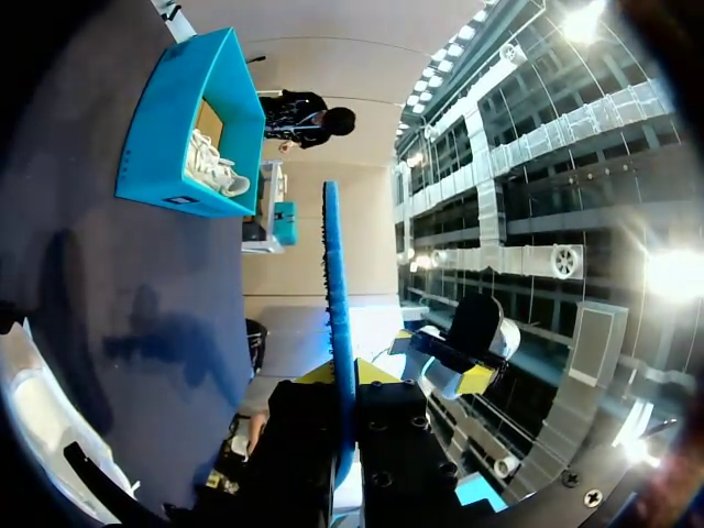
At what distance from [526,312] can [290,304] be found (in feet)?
13.666

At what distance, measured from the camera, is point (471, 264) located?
4574 millimetres

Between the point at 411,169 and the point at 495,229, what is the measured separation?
3662 millimetres

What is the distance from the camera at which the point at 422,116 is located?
17.209 feet

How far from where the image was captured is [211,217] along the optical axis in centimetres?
54.6

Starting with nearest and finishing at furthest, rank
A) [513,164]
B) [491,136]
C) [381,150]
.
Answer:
[381,150] < [513,164] < [491,136]

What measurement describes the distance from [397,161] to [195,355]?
740.4 centimetres

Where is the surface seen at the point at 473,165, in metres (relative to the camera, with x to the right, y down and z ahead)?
(2.554, -2.151, 3.967)

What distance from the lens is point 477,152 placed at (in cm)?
375.2

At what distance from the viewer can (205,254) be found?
536 mm

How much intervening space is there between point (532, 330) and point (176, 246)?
4.912 metres

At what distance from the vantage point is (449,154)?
492.2 centimetres

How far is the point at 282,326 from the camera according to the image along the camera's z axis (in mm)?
2164

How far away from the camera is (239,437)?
137.5 centimetres

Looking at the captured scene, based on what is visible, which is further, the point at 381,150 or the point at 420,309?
the point at 420,309

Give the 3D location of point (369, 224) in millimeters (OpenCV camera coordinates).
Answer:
(206, -478, 2447)

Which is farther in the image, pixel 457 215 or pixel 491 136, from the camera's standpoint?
pixel 457 215

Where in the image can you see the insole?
(334, 319)
